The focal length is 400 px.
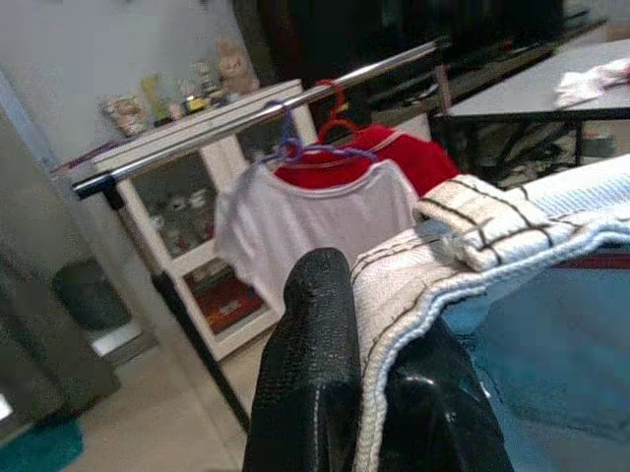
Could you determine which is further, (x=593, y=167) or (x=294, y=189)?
(x=294, y=189)

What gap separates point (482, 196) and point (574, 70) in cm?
114.3

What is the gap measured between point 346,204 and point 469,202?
583 mm

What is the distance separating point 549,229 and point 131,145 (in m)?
1.146

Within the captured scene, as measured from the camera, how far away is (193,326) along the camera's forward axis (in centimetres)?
62.2

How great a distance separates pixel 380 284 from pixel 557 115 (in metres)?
0.957

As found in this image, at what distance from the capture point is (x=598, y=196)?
7.3 centimetres

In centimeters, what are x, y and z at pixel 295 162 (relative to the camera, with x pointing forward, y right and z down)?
(70.9, -4.4, -13.9)

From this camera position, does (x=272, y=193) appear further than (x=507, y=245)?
Yes

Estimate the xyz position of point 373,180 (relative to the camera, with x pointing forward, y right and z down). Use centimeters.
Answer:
(62.9, 8.4, -9.5)

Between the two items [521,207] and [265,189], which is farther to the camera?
[265,189]

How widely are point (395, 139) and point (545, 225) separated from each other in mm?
620

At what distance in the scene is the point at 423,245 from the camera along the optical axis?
8.1 centimetres

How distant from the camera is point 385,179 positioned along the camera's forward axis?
2.058 ft

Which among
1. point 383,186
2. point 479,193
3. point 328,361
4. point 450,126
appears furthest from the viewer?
point 450,126

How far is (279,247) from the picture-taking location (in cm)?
73.7

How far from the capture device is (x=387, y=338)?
6.3cm

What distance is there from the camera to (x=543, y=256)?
0.065 meters

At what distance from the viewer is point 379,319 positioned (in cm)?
6.7

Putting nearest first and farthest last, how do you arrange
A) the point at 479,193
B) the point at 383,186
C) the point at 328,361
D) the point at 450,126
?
1. the point at 328,361
2. the point at 479,193
3. the point at 383,186
4. the point at 450,126

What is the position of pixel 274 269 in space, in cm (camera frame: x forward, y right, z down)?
(75.6, -8.8, 5.6)

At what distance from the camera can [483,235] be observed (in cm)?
6.9
